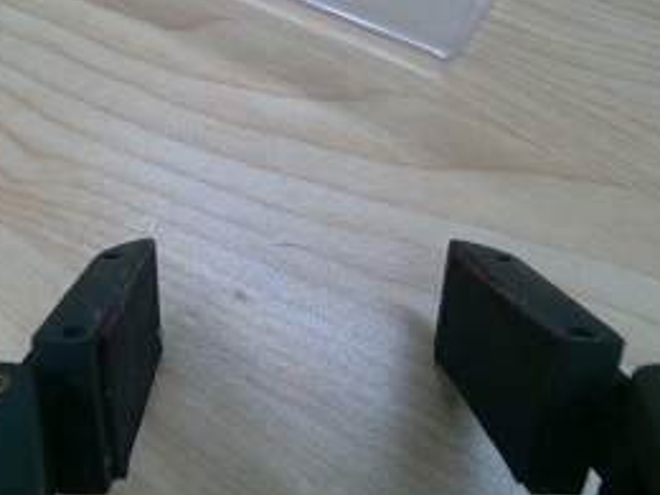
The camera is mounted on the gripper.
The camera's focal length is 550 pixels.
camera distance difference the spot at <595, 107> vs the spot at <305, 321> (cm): 4
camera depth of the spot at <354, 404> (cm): 11
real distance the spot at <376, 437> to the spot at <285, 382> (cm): 2
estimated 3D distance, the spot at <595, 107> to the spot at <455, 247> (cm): 8
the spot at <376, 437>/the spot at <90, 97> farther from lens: spot at <90, 97>
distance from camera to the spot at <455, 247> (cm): 10
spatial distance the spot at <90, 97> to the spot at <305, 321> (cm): 8
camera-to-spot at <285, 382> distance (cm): 11
